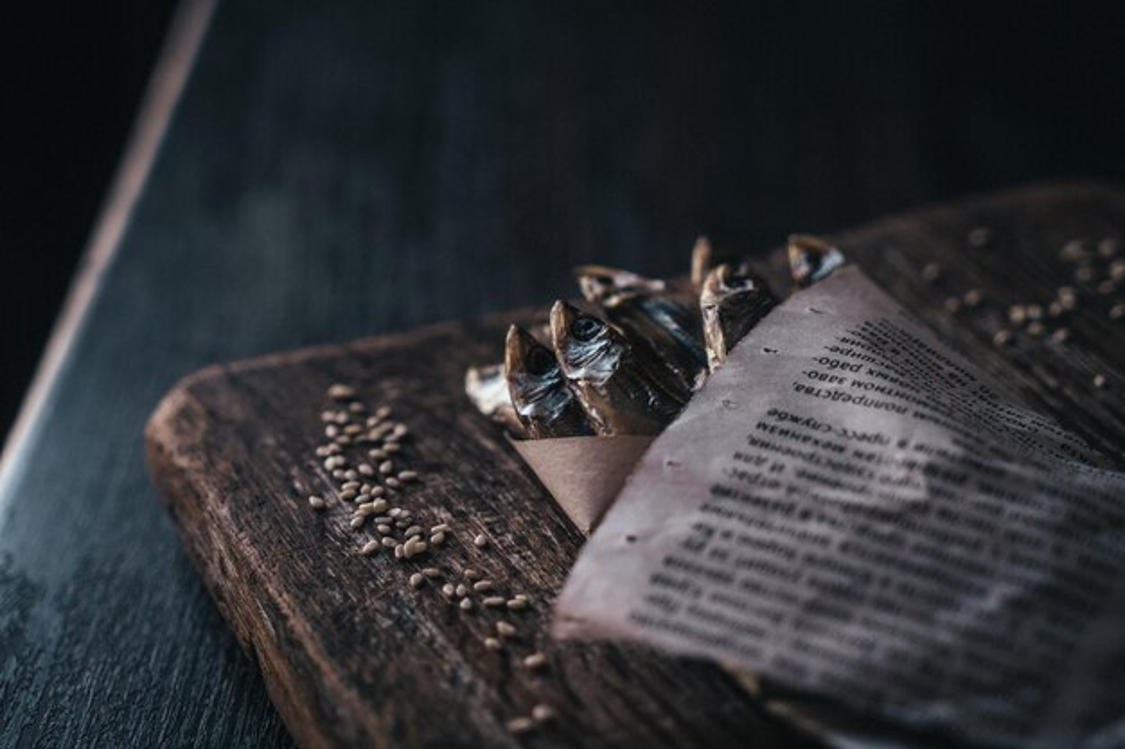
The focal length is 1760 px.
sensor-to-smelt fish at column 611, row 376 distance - 0.34 m
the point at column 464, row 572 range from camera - 0.33 m
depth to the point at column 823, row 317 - 0.35 m
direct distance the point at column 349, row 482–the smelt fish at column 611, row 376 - 0.06 m
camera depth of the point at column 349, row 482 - 0.36 m
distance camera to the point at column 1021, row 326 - 0.41 m
